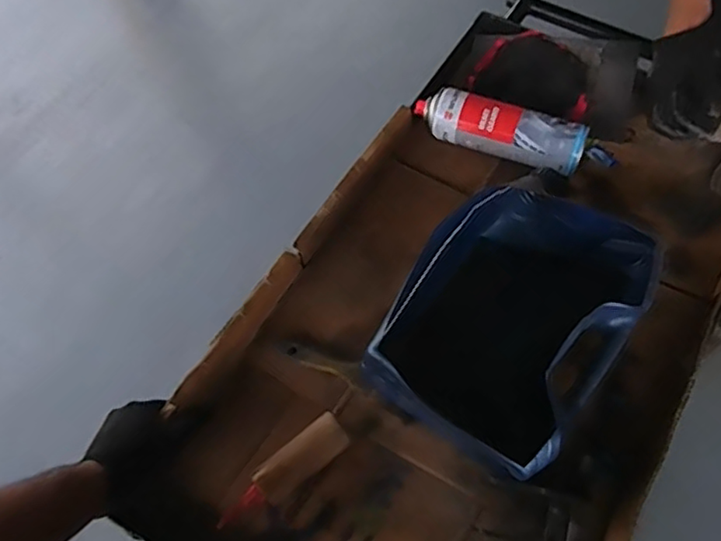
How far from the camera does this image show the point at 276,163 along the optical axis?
2.108 m

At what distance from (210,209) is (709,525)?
173.7 cm

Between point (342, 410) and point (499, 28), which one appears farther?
point (499, 28)

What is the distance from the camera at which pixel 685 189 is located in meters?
0.763

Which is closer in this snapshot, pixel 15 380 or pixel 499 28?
pixel 499 28

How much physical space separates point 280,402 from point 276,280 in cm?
14.1

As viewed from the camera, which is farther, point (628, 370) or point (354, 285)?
point (354, 285)

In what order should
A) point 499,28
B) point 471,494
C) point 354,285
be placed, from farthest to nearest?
point 499,28 > point 354,285 > point 471,494

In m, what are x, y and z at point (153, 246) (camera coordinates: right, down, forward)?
(-0.658, -0.069, 2.059)

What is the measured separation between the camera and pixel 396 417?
0.668 meters

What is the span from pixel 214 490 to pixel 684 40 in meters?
0.746

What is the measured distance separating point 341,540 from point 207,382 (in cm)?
22.4

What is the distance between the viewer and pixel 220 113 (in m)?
2.132

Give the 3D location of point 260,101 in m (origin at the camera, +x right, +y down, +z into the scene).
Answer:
(-0.327, -0.560, 2.159)

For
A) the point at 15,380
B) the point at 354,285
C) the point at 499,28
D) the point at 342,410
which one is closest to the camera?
the point at 342,410

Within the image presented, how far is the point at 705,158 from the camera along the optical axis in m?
0.772

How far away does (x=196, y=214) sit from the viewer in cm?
206.7

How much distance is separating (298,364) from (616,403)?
36.0 centimetres

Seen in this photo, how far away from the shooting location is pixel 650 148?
0.802m

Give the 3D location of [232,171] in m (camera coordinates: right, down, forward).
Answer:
(-0.410, -0.317, 2.089)

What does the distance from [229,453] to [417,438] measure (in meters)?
0.204

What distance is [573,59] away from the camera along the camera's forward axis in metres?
0.852

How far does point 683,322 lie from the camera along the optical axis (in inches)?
25.42
